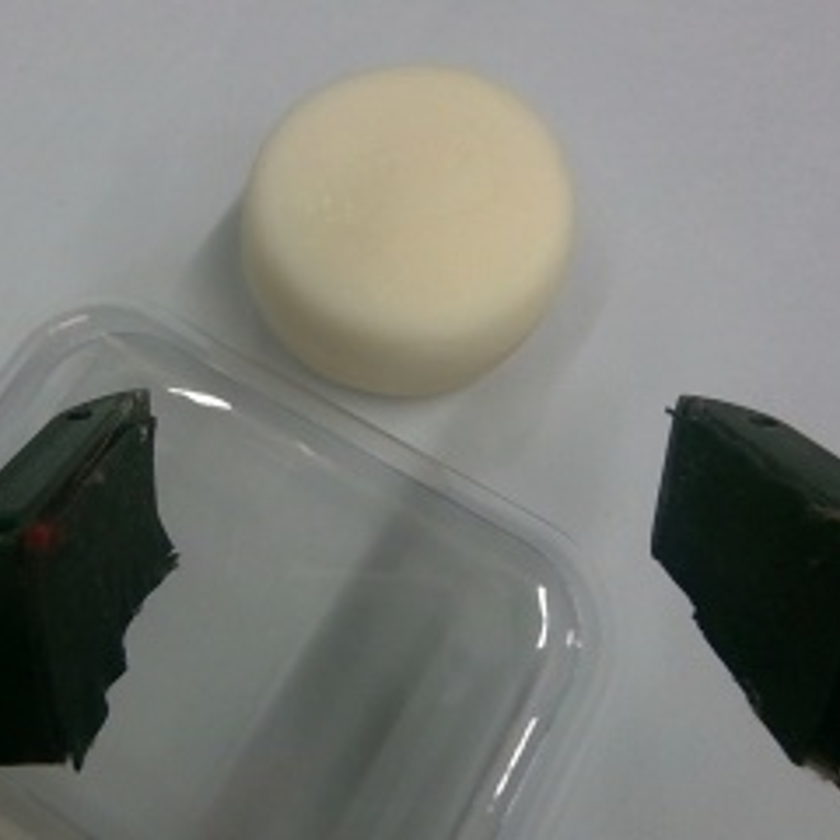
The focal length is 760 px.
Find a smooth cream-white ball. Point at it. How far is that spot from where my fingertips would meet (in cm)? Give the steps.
Where the fingertips would meet: at (408, 463), depth ~ 11.2 cm
Smooth cream-white ball: at (407, 187), depth ~ 14.7 cm
Ahead = object depth - fingertip depth = 14.7 - 11.2 = 3.5 cm
Right of the fingertips ~ 0.3 cm
Down from the fingertips ~ -5.1 cm
Straight-line distance = sqrt(ahead**2 + right**2 + down**2) = sqrt(3.5**2 + 0.3**2 + (-5.1)**2) = 6.2 cm
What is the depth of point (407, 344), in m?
0.142
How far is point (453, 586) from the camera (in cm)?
16.0
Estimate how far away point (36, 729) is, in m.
0.071
